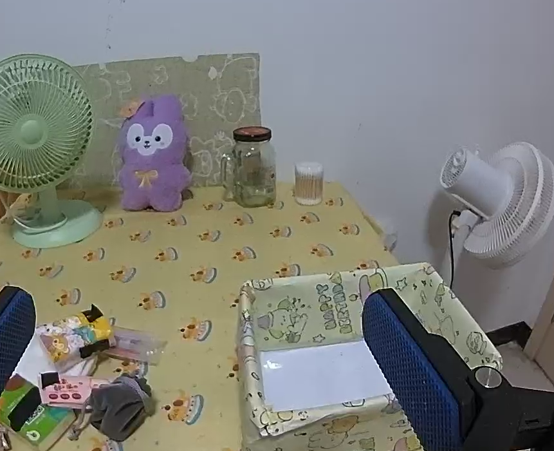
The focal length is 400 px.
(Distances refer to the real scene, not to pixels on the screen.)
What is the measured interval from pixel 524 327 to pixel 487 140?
84.9cm

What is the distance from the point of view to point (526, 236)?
692 millimetres

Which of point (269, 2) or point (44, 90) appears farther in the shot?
point (269, 2)

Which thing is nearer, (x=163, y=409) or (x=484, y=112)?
(x=163, y=409)

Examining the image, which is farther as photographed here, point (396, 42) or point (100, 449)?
point (396, 42)

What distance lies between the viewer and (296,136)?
0.83 metres

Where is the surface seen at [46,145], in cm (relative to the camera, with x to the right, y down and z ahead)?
(-32.9, -11.1, 49.2)

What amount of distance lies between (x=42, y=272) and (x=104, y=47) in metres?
0.46

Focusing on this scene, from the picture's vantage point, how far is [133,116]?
0.71 m

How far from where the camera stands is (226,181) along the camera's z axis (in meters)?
0.85

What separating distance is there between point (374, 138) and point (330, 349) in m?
0.58

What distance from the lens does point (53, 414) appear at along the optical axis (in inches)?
11.14

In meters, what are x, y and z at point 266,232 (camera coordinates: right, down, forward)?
(-0.018, 0.011, 0.661)

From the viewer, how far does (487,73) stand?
0.84 metres

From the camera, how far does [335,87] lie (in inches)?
31.36

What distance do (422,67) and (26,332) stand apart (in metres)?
0.90

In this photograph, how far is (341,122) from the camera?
2.726ft

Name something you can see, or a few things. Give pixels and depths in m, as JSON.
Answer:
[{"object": "purple plush", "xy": [151, 154], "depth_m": 0.691}, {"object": "grey sock", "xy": [123, 404], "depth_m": 0.288}]
